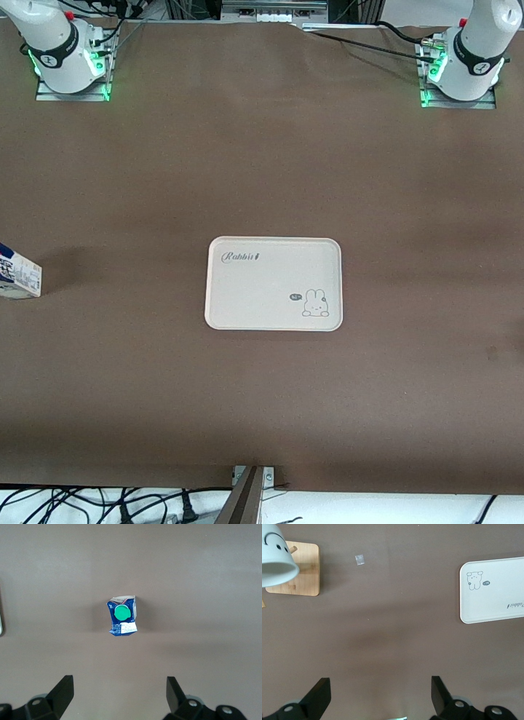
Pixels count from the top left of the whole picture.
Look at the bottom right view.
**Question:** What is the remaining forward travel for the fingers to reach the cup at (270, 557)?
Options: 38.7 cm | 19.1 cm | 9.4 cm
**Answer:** 9.4 cm

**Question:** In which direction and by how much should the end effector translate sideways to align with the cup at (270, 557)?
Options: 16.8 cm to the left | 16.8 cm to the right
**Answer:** 16.8 cm to the left

